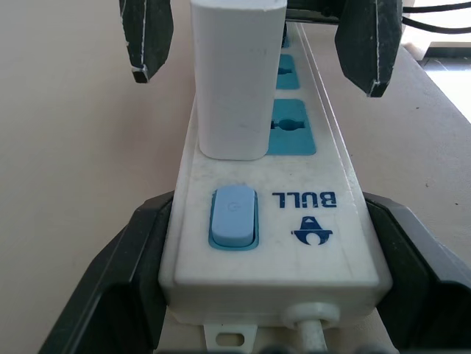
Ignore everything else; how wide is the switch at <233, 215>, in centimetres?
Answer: It's about 1.2 cm across.
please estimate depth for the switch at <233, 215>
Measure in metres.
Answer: The camera is 0.079 m from the switch at <233, 215>.
